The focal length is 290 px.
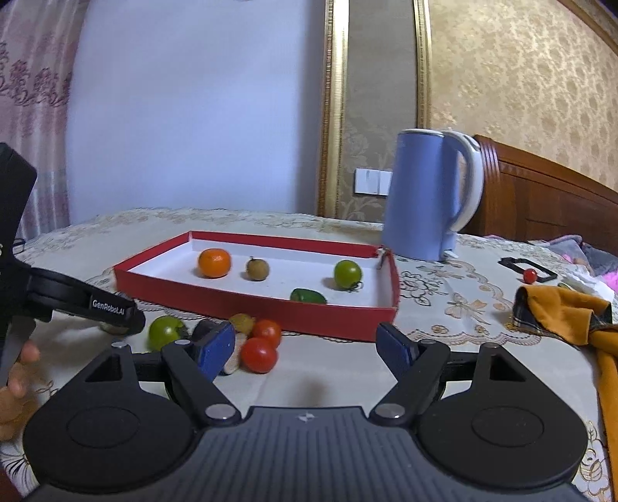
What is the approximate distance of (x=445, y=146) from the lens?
426 mm

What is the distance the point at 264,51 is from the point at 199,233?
0.90 meters

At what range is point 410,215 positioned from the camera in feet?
1.55

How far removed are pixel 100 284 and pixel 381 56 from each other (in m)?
1.11

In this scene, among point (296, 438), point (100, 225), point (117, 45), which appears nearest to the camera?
point (296, 438)

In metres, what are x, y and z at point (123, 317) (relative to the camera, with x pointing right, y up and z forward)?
(-0.124, -0.041, 0.166)

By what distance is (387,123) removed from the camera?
940 mm

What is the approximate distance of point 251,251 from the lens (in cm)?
44.1

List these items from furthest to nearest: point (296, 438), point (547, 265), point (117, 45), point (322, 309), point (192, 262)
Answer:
point (117, 45)
point (547, 265)
point (192, 262)
point (322, 309)
point (296, 438)

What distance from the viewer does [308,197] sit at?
1103mm

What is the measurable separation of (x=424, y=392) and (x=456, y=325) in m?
0.25

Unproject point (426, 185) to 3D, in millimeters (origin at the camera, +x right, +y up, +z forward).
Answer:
(204, 122, 450)

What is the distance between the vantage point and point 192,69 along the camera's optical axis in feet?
3.04

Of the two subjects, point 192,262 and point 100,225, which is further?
point 100,225

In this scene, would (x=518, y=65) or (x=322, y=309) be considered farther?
(x=518, y=65)

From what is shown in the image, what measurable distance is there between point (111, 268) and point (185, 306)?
0.20 m

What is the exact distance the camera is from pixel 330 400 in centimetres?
17.9

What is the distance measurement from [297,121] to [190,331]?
0.97m

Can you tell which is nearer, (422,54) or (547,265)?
(547,265)

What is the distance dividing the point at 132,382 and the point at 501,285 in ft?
1.55

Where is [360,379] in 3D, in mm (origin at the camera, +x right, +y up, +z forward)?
(40, -91, 199)

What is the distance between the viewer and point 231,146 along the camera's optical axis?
3.397 feet

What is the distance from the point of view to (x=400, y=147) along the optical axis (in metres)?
0.48
